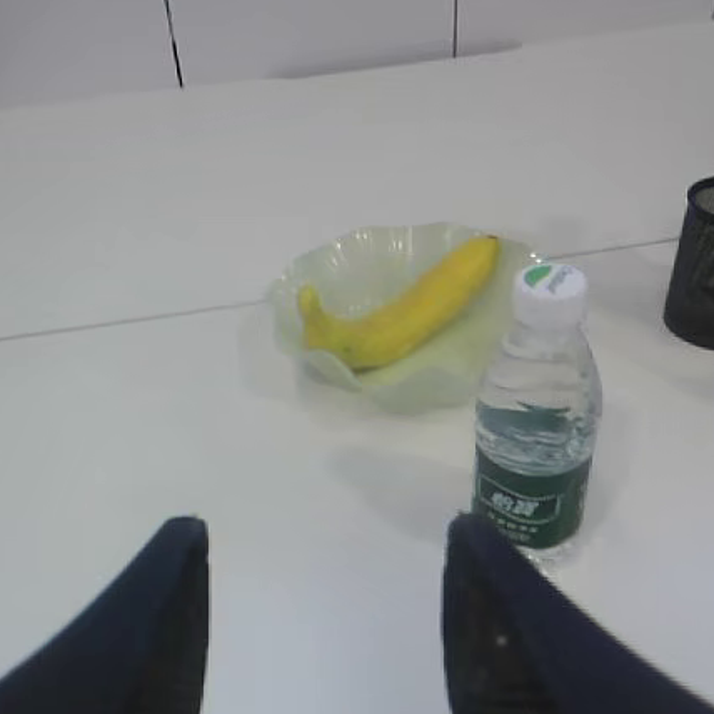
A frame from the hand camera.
the bottle left or right of hand:
right
